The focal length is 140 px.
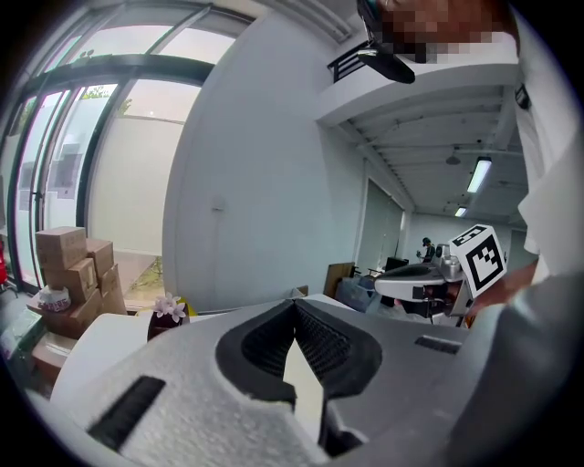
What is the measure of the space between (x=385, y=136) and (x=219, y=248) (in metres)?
2.52

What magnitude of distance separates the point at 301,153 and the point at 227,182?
30.44 inches

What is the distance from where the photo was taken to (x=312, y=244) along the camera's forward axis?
1477 millimetres

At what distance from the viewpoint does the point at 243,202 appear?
1.01 m

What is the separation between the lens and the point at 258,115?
37.58 inches

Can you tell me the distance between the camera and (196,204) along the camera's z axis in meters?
0.83

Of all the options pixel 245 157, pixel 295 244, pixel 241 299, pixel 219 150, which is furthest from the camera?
pixel 295 244

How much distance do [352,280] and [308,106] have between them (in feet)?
7.45

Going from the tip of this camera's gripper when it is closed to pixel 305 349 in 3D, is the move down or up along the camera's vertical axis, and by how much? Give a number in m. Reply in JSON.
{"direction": "down", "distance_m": 0.029}

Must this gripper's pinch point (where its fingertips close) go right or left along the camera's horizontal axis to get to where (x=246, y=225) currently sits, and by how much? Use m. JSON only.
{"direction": "left", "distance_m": 0.365}

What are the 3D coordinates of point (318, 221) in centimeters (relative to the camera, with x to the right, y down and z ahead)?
(28.0, -12.3, 148.1)

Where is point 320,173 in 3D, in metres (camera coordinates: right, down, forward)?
(0.311, -0.644, 1.423)

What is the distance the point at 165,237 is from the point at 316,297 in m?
1.04

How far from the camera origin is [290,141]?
116.3cm

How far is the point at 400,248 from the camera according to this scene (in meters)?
4.20

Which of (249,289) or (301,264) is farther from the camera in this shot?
(301,264)

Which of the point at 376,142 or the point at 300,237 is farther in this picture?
the point at 376,142

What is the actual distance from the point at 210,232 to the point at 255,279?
21.76 inches

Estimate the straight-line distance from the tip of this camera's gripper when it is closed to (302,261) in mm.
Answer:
1344

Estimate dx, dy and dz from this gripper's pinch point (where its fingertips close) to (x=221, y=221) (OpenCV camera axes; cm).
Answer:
(-52.5, -13.6, 82.8)

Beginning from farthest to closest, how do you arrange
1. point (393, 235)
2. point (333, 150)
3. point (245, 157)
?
point (393, 235) > point (333, 150) > point (245, 157)

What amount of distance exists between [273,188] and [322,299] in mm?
928

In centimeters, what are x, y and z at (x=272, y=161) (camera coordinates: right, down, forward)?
(-17.0, -60.4, 109.6)

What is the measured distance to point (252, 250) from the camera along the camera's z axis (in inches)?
43.38

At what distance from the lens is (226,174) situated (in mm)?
912

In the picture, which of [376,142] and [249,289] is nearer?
[249,289]

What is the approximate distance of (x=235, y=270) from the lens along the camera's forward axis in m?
1.04
